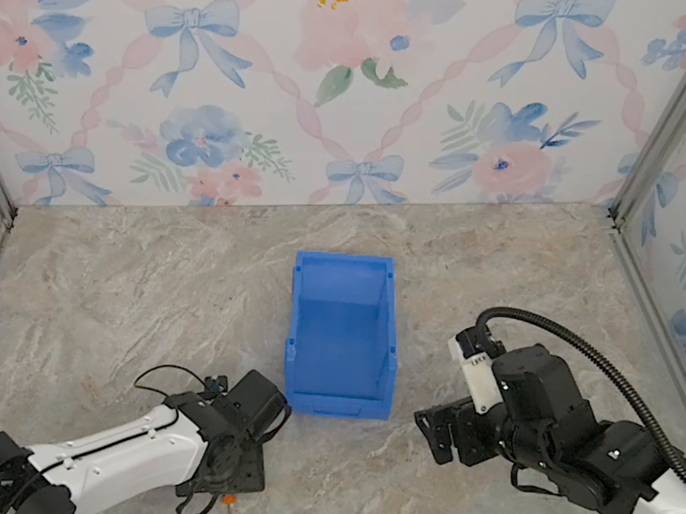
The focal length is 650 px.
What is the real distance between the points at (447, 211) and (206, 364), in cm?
54.8
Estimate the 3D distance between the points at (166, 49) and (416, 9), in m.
0.385
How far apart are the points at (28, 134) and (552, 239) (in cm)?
95.7
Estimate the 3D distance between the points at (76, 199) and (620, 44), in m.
0.976
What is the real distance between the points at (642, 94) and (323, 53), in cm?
53.2
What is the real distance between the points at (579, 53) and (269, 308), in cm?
63.4
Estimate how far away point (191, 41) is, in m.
0.999
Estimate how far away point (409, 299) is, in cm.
110.0
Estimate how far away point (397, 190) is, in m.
1.230
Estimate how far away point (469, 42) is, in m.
1.001
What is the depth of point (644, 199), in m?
1.186
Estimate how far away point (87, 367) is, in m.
1.019
